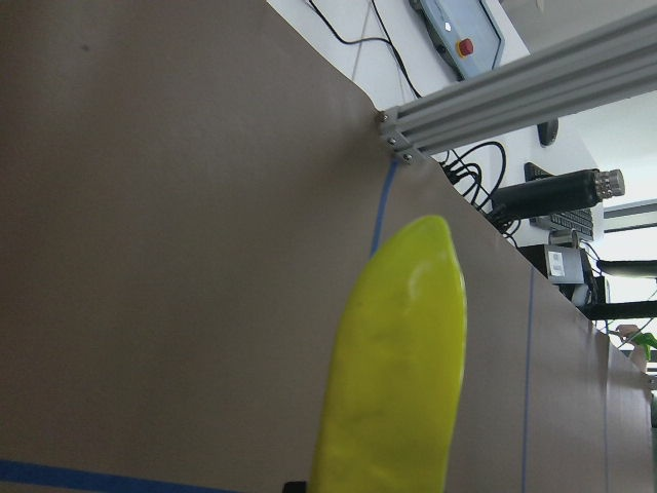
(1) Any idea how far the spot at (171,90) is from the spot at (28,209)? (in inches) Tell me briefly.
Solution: Taking depth into account, the spot at (171,90) and the spot at (28,209) are 5.3 inches apart.
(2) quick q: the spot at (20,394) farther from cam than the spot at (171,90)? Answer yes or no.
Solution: no
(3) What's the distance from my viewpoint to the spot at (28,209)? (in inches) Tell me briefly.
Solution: The distance between the lens and the spot at (28,209) is 10.8 inches.
